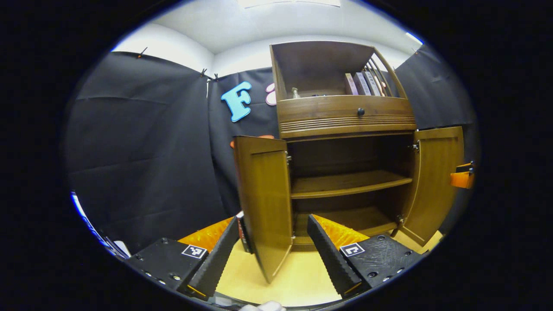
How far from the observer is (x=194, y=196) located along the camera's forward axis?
2.339 feet

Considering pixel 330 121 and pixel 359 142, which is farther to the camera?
pixel 359 142

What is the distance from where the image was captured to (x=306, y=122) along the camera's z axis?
0.404 metres

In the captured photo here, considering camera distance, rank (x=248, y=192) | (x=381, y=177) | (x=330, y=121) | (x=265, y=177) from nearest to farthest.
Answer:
(x=248, y=192), (x=265, y=177), (x=330, y=121), (x=381, y=177)

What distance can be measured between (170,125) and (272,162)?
70.1cm

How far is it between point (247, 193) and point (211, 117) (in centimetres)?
92.1

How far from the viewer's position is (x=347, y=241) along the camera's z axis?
81 mm

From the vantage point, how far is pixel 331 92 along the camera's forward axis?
0.682 meters

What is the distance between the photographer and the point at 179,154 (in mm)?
663

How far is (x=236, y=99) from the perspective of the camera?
905 mm

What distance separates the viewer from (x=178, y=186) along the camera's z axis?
0.627 m

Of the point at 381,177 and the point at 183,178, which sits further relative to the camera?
the point at 183,178

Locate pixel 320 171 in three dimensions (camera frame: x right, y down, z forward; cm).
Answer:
(25.0, 9.2, 71.4)

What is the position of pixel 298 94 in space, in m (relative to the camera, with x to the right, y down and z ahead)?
(0.143, -0.410, 0.724)

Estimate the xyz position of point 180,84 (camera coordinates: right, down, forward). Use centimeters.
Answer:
(-62.3, -54.5, 63.6)

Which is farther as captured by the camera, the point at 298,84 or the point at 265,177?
the point at 298,84

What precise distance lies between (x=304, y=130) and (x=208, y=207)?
810 millimetres

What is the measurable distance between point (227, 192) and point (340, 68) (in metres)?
1.209

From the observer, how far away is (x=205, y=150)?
0.849 meters

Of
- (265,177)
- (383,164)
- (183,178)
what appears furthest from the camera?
(183,178)

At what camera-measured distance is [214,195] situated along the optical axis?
857 millimetres

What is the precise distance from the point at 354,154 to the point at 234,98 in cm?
90.8

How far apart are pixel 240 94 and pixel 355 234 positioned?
1.056 metres
